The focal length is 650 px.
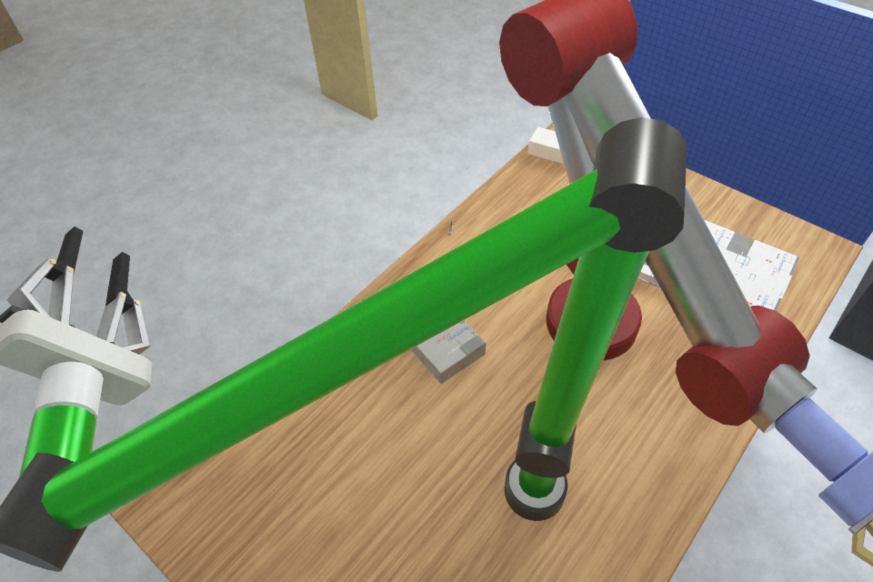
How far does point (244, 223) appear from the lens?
222.8cm

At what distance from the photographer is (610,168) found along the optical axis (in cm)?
37.0

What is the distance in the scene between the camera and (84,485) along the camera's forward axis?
16.22 inches

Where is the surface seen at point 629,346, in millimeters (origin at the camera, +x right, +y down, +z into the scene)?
(262, 76, 887)

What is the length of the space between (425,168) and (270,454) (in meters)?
1.70

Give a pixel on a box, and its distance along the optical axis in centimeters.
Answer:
(450, 351), 86.8 centimeters

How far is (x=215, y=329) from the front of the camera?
6.408 ft

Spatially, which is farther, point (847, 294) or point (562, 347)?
point (847, 294)

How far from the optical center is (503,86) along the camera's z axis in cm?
267.6

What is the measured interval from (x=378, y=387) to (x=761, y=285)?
0.56 m

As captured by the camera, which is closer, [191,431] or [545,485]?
[191,431]

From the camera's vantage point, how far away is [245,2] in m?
3.16

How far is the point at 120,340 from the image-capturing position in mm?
1938

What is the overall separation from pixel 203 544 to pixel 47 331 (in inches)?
14.63

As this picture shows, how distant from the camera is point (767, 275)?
95.0 cm

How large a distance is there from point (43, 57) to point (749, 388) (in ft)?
10.65

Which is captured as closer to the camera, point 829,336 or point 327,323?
point 327,323

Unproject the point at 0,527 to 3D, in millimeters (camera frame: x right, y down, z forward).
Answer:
(-270, 146, 405)
